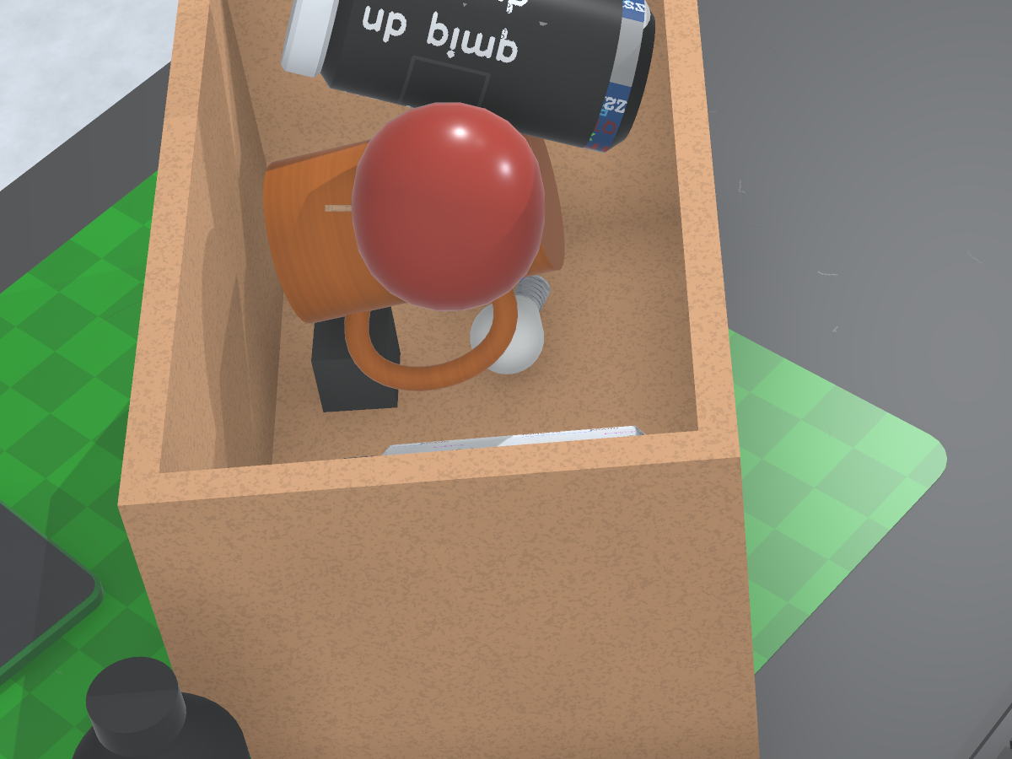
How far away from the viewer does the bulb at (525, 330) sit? about 106.7cm
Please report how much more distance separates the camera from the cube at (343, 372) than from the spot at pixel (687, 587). about 19.6cm
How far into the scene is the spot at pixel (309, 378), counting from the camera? about 109.8cm
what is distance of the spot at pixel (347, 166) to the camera about 102.5cm
